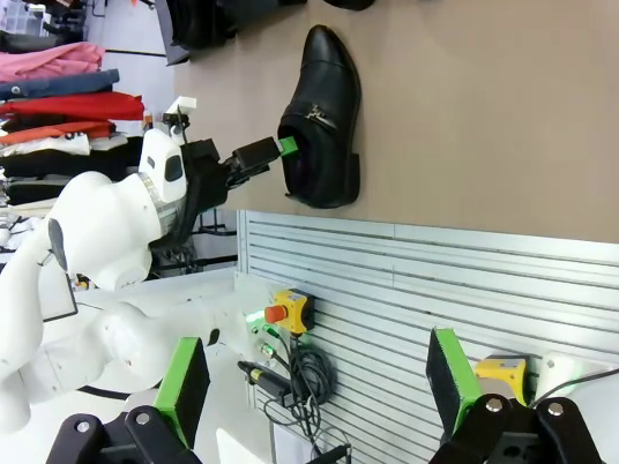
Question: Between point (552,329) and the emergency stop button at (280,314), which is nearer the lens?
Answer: Going with point (552,329).

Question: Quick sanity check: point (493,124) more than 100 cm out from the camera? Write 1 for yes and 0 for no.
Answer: 0

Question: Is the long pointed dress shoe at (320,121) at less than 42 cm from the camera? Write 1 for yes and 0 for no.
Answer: 0

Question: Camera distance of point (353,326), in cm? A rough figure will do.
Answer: The depth is 83 cm.

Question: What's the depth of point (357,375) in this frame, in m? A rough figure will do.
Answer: The camera is 0.84 m from point (357,375).

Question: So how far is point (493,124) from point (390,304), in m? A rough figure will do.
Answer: They're about 0.41 m apart.

